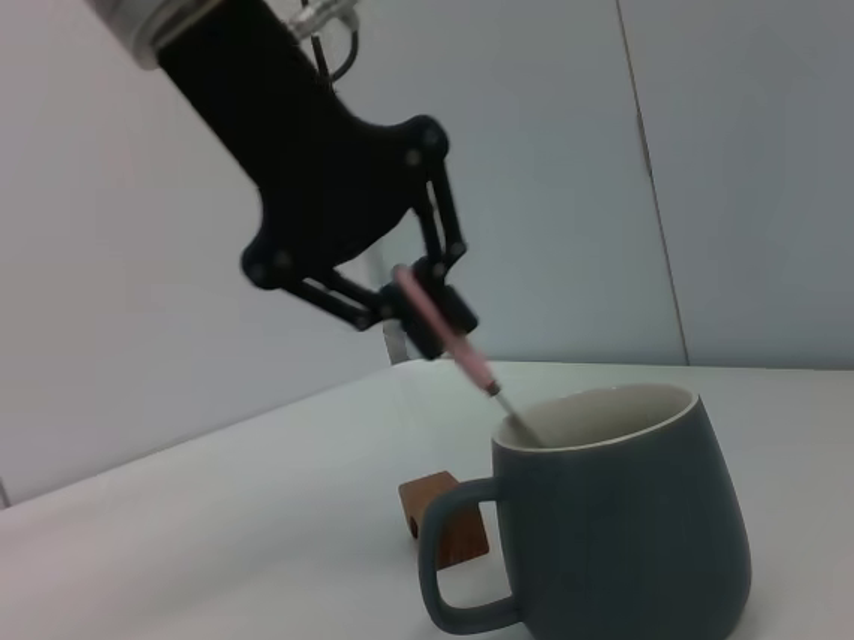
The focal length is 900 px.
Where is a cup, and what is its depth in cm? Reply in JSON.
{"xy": [622, 527], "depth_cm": 31.1}
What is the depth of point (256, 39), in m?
0.349
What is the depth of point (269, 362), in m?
0.942
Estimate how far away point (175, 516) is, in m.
0.654
